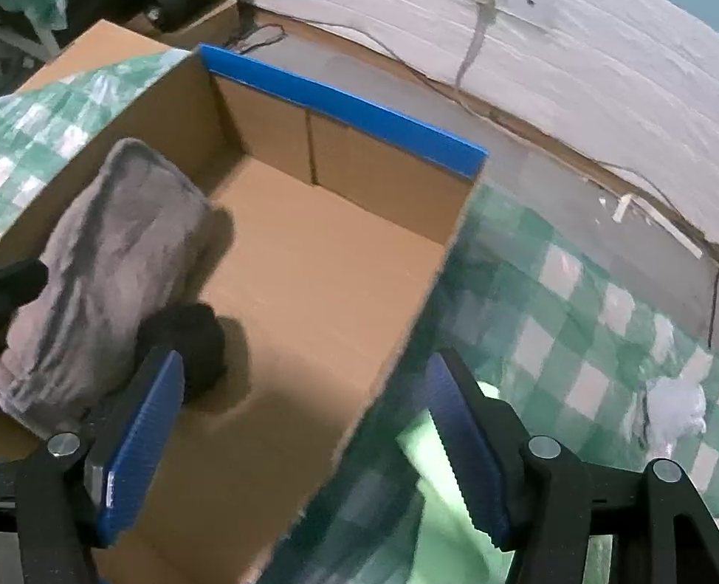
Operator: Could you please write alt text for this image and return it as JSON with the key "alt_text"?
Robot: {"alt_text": "Gripper above an open cardboard box holding a grey towel, beside a light green cloth on a checked covering"}
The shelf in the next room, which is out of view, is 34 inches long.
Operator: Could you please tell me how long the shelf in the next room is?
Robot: The shelf in the next room is 34 inches long.
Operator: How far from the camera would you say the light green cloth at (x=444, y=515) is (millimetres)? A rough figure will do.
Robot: 244 millimetres.
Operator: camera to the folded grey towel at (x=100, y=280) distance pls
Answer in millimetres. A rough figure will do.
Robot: 258 millimetres.
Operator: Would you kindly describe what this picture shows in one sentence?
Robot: A gripper with blue-padded fingers is held over an open cardboard box containing a grey towel and a dark rounded item, with a light green cloth beside it on a green and white checked covering.
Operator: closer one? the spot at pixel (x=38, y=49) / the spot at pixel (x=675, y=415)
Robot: The spot at pixel (x=675, y=415).
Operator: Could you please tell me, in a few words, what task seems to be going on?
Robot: Sorting cloths with a cardboard box
